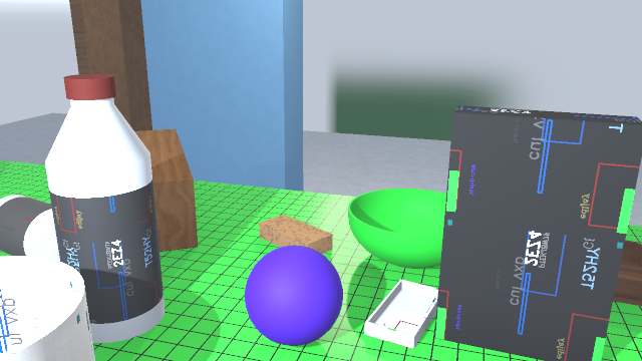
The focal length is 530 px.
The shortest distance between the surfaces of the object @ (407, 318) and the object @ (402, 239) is 1.7 centimeters.
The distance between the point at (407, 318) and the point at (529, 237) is 11.3 centimeters.
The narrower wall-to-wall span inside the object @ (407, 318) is 3.3 centimeters.
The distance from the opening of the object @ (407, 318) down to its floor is 0.8 centimeters.
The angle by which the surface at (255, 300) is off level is 77°.
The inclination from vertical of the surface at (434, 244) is 5°.
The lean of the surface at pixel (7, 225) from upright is 31°.
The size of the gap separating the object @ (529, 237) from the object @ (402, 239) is 4.6 centimeters.
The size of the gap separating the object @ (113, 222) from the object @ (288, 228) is 13.3 centimeters.
